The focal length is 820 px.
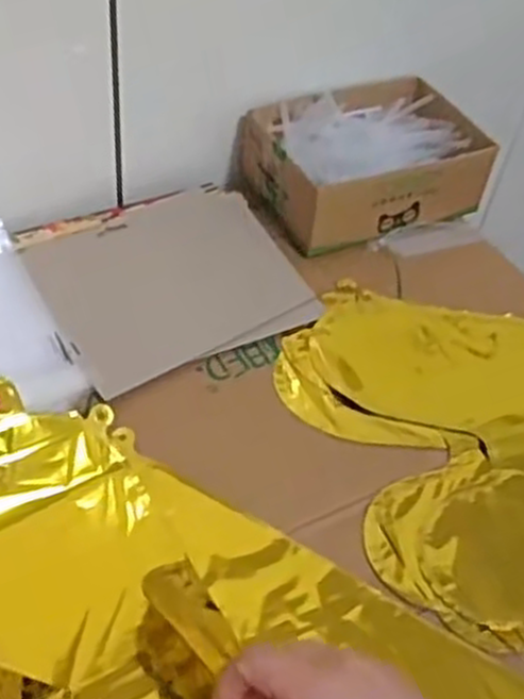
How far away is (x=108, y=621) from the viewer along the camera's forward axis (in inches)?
18.62

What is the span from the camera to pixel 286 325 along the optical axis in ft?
2.103

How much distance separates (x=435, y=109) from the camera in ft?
2.510

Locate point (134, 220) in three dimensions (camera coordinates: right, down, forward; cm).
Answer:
(-10.8, -10.9, 69.5)

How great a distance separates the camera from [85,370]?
0.566 m

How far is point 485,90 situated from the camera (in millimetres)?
965

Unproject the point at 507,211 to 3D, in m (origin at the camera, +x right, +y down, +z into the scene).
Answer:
(0.401, -0.226, 1.364)

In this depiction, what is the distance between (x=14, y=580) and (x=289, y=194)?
1.232 feet

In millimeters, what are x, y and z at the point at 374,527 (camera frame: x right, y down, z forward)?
(72, 113, 525)

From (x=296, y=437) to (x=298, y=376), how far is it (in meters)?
0.049

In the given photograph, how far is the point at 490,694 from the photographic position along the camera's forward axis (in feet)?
1.548

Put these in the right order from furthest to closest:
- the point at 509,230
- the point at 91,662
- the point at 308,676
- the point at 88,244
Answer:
the point at 509,230 → the point at 88,244 → the point at 91,662 → the point at 308,676

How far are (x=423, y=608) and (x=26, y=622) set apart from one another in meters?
0.234

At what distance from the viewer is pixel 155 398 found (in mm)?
599

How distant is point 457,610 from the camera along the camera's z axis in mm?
502

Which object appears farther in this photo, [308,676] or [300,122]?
[300,122]

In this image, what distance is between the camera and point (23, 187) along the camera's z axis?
672mm

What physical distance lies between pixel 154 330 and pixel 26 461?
5.66 inches

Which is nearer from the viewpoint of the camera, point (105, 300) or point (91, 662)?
point (91, 662)

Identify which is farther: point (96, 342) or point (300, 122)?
point (300, 122)

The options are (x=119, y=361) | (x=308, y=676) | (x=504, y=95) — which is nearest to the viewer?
(x=308, y=676)

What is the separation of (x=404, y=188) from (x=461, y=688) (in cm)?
39.7

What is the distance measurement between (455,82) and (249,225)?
40.3cm
